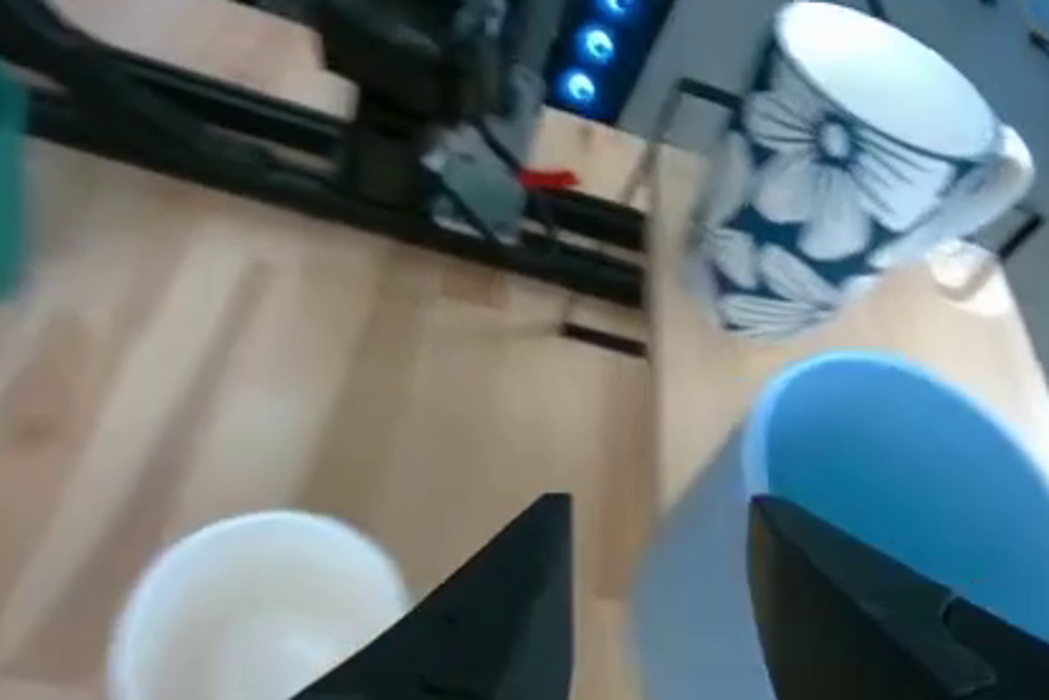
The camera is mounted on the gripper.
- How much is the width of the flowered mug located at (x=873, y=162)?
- 107 mm
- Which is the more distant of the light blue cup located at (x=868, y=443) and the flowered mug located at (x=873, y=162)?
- the flowered mug
